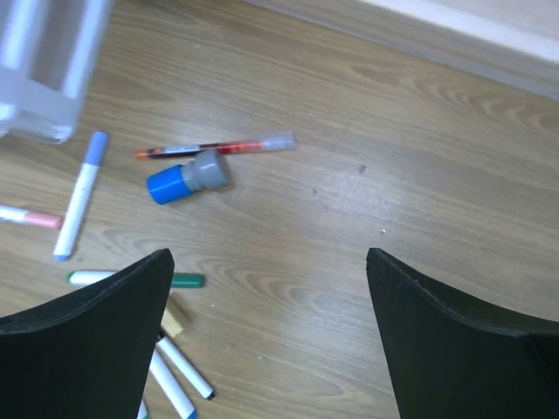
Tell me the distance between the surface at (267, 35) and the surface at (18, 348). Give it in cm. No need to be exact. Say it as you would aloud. thirty-one centimetres
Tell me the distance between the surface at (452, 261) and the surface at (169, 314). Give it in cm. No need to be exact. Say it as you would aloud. twenty-six centimetres
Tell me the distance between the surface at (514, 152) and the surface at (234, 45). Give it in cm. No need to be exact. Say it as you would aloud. twenty-seven centimetres
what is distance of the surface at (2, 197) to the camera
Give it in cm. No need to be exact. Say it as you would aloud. thirty-two centimetres
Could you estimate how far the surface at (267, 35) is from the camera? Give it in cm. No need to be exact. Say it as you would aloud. thirty-one centimetres
